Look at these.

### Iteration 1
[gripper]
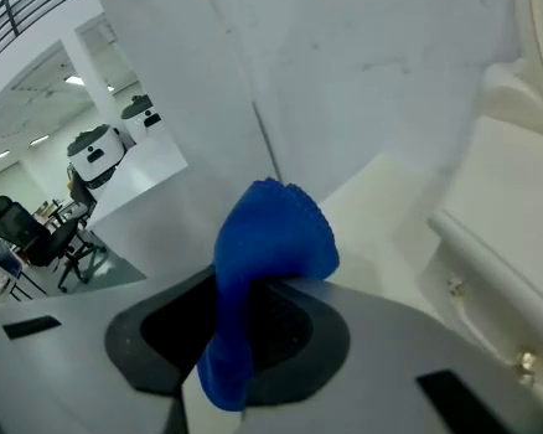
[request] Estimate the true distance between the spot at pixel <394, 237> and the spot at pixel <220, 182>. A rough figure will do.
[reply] 0.47 m.

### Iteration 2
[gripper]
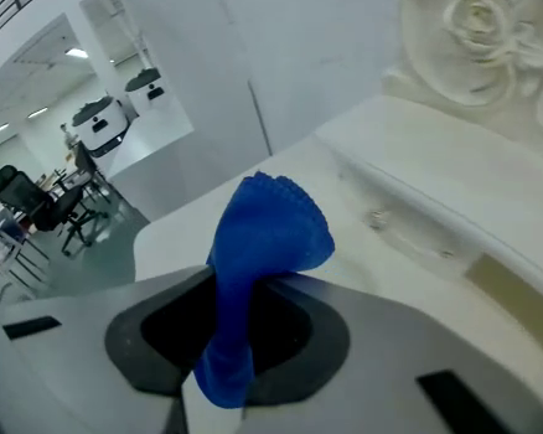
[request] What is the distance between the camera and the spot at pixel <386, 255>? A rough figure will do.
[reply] 0.19 m.
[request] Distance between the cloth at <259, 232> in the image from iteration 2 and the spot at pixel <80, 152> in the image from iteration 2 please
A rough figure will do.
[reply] 2.27 m.

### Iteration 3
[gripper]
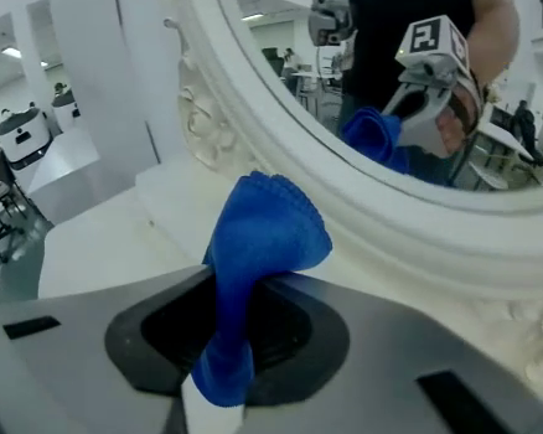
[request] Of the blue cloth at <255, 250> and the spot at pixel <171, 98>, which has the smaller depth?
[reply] The blue cloth at <255, 250>.
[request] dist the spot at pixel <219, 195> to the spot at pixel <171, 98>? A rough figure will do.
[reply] 0.32 m.
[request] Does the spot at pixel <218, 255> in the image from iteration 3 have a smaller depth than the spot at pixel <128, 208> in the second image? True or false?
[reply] True.
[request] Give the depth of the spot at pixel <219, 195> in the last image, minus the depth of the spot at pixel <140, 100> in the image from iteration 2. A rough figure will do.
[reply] -0.96 m.

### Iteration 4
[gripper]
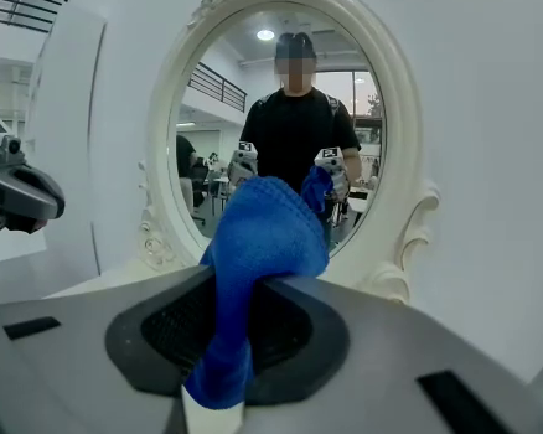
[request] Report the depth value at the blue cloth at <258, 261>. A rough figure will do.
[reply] 0.10 m.
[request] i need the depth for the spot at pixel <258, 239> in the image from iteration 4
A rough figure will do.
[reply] 0.10 m.
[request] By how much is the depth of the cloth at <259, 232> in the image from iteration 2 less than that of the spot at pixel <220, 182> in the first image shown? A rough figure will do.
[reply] 0.44 m.
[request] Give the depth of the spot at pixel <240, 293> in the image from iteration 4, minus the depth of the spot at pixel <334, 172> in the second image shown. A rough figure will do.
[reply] -0.17 m.
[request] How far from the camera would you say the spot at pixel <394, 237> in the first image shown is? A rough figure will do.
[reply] 0.18 m.
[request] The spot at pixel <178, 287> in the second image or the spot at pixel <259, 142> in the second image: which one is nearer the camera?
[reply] The spot at pixel <178, 287> in the second image.
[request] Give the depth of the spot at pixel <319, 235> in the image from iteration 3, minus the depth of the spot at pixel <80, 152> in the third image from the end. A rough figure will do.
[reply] -1.10 m.
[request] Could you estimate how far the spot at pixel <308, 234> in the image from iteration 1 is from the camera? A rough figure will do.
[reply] 0.11 m.
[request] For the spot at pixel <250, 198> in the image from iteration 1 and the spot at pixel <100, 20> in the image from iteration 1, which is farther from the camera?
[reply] The spot at pixel <100, 20> in the image from iteration 1.
